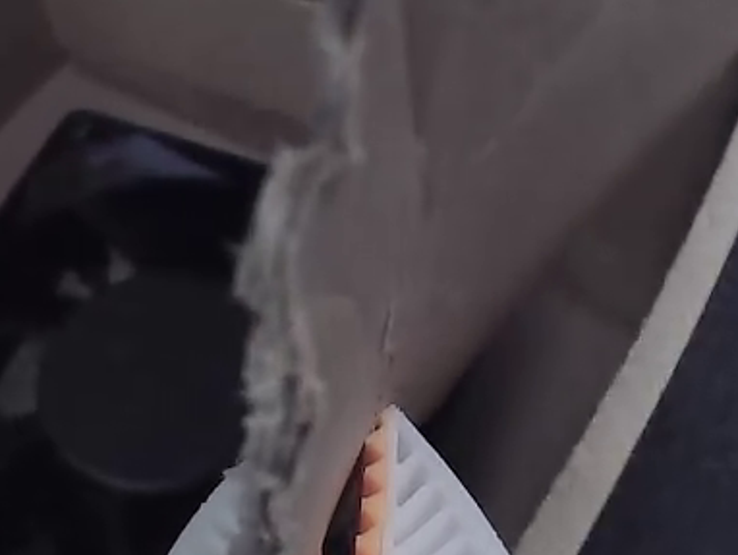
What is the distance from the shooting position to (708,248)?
0.404ft

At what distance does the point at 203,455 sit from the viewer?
0.621 feet

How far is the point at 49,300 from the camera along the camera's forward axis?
0.694 ft

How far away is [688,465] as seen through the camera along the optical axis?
0.202m

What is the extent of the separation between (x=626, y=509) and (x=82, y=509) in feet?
0.343

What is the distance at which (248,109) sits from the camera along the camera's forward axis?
0.245 metres

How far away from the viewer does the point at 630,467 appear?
203 millimetres

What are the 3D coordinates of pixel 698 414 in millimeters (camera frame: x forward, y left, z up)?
(208, -68, -28)

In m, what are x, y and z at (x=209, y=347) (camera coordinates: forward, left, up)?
(0.200, 0.030, -0.013)

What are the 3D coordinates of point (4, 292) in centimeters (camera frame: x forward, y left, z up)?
(21.5, 7.7, -0.3)

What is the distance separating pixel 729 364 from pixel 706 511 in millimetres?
34

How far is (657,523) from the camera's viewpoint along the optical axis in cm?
19.6

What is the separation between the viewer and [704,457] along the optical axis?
0.666 feet

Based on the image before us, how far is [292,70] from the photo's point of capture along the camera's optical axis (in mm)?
228

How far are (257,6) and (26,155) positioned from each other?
72mm

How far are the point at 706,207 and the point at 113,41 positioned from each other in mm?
167

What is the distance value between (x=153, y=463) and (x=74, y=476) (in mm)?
17

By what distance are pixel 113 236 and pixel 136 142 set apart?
0.024 meters
